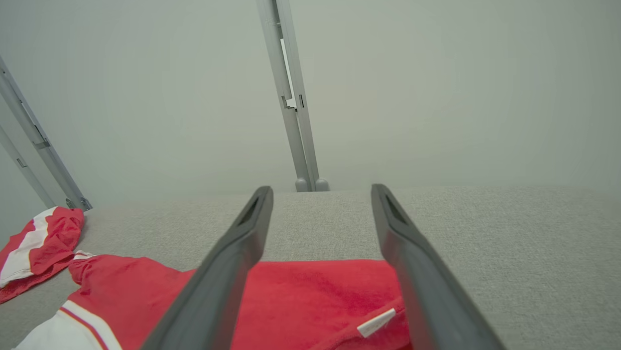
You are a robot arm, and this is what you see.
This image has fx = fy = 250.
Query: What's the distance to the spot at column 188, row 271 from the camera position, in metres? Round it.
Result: 0.30
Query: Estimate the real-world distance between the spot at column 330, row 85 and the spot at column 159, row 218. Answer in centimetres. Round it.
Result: 50
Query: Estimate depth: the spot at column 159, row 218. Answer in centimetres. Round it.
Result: 46
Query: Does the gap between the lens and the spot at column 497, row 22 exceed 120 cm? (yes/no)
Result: No.
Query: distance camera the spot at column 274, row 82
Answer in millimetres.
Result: 676
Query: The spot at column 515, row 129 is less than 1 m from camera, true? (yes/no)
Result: Yes.
